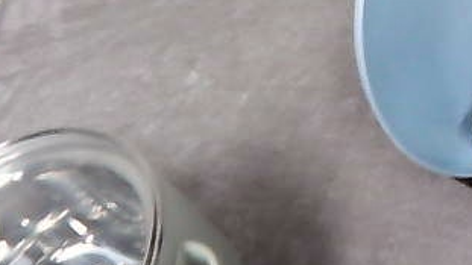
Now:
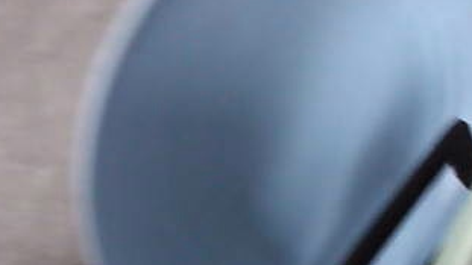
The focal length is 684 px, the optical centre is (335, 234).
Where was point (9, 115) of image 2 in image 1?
[216, 60]
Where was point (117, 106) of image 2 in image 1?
out of view
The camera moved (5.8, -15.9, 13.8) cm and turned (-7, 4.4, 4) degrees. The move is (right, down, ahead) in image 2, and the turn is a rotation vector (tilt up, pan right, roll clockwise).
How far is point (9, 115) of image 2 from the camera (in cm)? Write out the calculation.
Match in image 1: (216, 60)
Lens distortion: small
With the camera's turn undone = (216, 60) rotated by (7, -4.4, -4) degrees = (139, -25)
Shift in y = -25 - 115 = -140 px
Pixels from centre = -25 - 234 = -259 px
Depth = (focal length · move down - pixels from centre · move ahead) / shift = (684 · (-15.9) - (-259) · 13.8) / (-140) = (-10875.6 - (-3574.2)) / (-140) = -7301.4 / (-140) = 52.2 cm
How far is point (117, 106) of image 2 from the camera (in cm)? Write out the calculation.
Match in image 1: out of view, so can't triangulate
Depth by eye ≈ 22.9 cm
